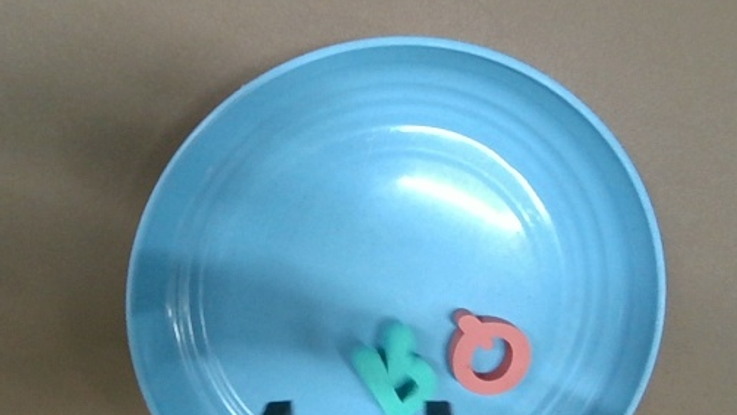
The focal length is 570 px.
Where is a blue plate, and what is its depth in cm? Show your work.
Location: (410, 179)
Edges: (147, 399), (638, 176)
Span in pixels = √((638 − 147)² + (399 − 176)²) = 539 px
Physical span ≈ 19.4 cm
Distance from the camera = focal length × physical span ÷ span in pixels = 570 × 19.4 ÷ 539 = 20.5 cm
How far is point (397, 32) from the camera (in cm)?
21.2
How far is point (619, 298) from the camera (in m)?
0.224
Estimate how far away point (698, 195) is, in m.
0.235
